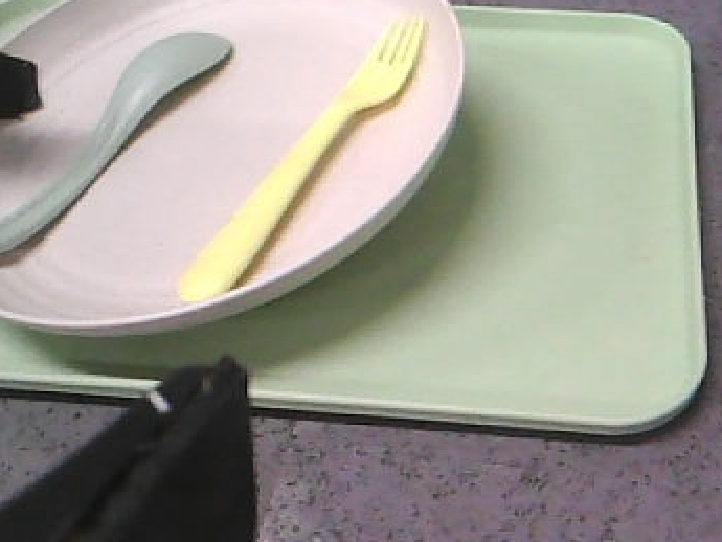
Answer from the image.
[INFO] fingertip approach distance the light green tray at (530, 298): 25.6 cm.
